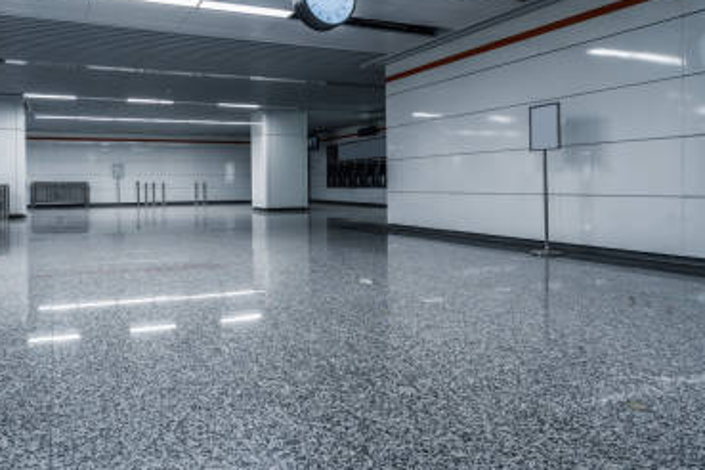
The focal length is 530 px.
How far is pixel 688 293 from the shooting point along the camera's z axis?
5484mm

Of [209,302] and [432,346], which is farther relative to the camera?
[209,302]

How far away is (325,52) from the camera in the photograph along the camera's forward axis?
35.1ft

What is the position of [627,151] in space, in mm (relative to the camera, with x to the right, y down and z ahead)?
(3489, -1115, 7432)

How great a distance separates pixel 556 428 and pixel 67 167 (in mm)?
26615

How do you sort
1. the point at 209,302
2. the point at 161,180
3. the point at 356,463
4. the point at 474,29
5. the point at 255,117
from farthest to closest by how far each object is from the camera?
1. the point at 161,180
2. the point at 255,117
3. the point at 474,29
4. the point at 209,302
5. the point at 356,463

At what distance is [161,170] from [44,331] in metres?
24.1

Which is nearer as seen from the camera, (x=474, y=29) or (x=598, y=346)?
(x=598, y=346)

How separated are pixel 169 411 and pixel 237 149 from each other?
26773 mm

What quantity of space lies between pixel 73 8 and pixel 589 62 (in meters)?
7.52

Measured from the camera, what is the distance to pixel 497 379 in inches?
117

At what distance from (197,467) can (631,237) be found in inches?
274

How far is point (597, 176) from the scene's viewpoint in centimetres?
780

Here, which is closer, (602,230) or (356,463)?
(356,463)

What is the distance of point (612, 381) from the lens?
303 cm

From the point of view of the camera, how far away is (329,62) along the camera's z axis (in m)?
11.6

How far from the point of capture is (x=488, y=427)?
2.39 m

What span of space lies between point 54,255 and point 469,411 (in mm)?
7118

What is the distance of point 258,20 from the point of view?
828 centimetres

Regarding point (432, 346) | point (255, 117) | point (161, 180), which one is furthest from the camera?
point (161, 180)

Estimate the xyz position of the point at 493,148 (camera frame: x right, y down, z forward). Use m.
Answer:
(2.31, -1.50, 9.30)

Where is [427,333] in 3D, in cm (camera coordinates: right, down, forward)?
(48, 66, 383)

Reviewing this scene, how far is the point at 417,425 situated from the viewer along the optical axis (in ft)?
7.75
